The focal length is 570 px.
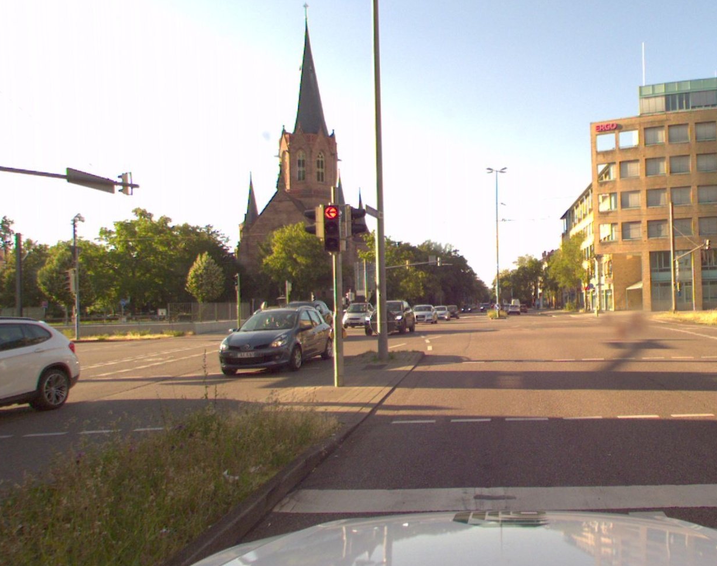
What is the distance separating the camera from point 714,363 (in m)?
10.6

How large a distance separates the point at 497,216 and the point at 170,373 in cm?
4379

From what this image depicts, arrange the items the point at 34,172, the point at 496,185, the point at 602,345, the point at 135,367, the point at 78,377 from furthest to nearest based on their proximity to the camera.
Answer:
the point at 496,185
the point at 34,172
the point at 135,367
the point at 602,345
the point at 78,377

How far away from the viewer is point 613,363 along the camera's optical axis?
1140 centimetres

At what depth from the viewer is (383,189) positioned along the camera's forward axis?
14500mm

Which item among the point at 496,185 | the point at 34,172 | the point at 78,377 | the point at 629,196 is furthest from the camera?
the point at 629,196

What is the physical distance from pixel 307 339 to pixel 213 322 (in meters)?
24.2

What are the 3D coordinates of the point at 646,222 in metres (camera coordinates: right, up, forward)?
(32.53, 6.93, 58.69)

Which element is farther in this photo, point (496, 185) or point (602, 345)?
point (496, 185)

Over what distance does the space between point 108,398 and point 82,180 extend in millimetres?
13142

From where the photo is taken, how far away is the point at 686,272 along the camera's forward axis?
2243 inches

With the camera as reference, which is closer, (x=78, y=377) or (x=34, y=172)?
(x=78, y=377)

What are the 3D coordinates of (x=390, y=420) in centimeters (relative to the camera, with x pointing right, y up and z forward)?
(48, -174, 734)

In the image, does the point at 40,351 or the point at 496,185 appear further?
the point at 496,185

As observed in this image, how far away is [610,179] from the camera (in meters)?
61.2

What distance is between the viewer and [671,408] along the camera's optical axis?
672 cm

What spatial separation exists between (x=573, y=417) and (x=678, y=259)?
55.4 metres

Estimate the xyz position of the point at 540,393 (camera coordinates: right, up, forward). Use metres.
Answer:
(2.87, -1.70, 8.41)

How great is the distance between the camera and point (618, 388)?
8350mm

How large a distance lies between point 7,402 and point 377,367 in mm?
6300

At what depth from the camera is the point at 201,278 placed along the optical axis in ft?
200

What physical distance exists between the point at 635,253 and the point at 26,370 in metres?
63.8

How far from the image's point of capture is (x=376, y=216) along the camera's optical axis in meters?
14.1
